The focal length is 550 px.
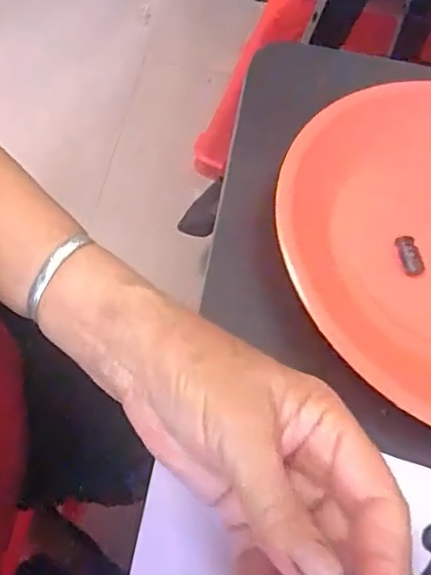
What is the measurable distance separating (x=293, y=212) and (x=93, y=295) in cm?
11.6

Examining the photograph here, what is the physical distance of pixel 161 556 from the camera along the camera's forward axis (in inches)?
10.96

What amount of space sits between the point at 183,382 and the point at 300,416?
0.157 ft

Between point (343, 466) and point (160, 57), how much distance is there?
141.3 cm

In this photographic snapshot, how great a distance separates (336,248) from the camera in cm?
32.0

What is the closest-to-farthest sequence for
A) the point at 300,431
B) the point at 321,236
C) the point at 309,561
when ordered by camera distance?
the point at 309,561 → the point at 300,431 → the point at 321,236

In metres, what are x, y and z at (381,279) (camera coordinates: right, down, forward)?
(0.083, -0.011, 0.327)

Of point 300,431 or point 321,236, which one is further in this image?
point 321,236

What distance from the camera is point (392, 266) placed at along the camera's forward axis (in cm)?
33.1

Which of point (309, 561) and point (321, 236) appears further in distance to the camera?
point (321, 236)

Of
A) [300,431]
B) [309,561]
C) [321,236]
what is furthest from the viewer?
[321,236]

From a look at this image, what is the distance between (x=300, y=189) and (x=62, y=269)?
0.138 meters

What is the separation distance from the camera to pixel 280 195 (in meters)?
0.310

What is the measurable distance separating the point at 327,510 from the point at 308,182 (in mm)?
156

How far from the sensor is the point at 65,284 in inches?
11.35

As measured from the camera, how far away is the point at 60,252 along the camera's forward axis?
29.5cm

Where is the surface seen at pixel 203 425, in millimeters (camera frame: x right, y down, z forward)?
(-8, 49, 236)

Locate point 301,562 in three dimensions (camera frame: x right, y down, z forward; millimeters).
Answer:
(24, 86, 223)

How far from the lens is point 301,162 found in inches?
12.55

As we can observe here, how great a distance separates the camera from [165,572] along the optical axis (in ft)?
0.907

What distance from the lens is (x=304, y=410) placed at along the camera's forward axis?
0.831 feet

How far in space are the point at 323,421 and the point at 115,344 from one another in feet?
0.298
